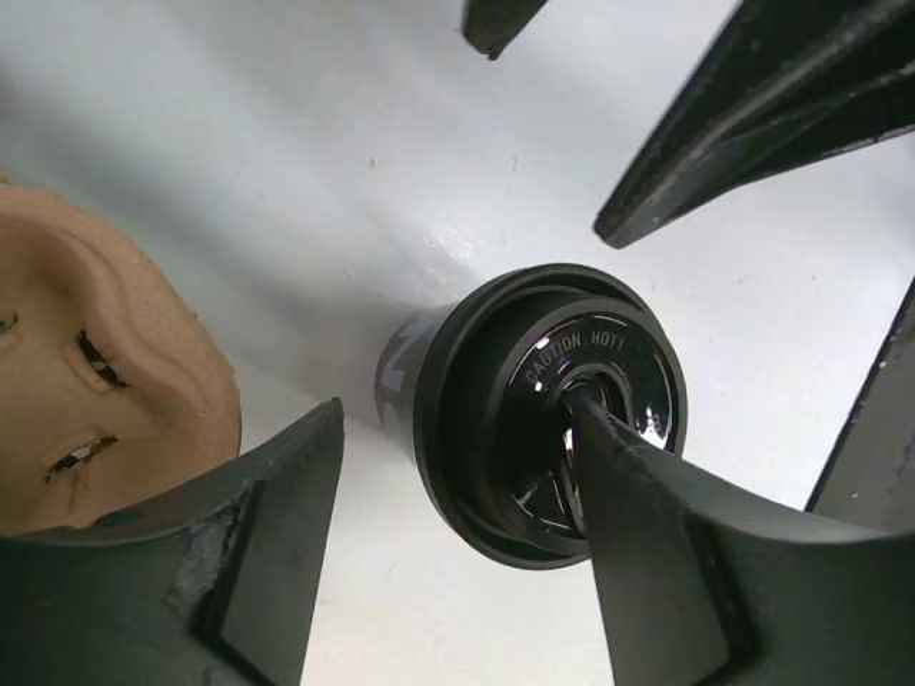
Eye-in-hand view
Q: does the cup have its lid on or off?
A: the lid is on
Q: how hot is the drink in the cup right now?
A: i can't tell the temperature, or even if there's a drink inside, from a photo.
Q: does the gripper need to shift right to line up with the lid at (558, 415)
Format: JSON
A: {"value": true}
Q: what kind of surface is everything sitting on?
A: it's a smooth, whitish surface with a few small specks on it.
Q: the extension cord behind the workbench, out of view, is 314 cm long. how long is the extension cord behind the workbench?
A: 314 cm
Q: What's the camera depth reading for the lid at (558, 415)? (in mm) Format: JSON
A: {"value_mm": 146}
